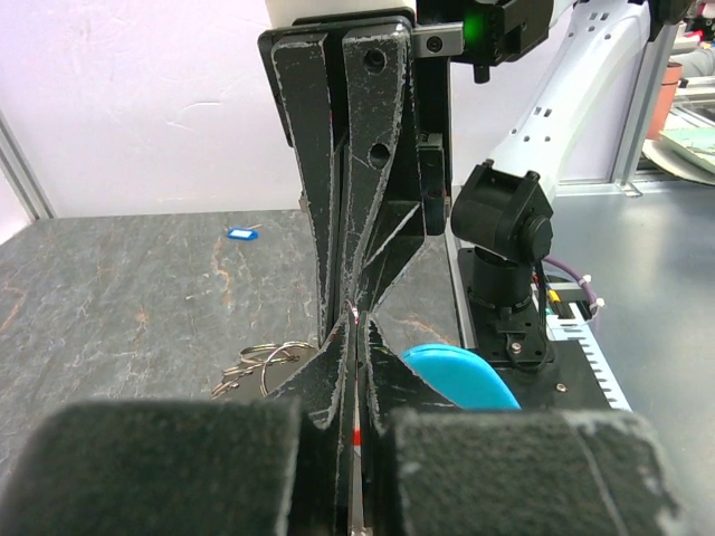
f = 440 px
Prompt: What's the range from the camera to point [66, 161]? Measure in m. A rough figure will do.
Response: 0.75

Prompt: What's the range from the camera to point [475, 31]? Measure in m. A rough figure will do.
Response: 0.26

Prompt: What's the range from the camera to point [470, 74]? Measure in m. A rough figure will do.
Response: 0.65

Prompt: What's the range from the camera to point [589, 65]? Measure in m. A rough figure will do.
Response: 0.39

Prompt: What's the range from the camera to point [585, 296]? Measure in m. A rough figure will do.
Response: 0.49

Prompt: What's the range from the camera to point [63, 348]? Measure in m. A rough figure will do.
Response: 0.48

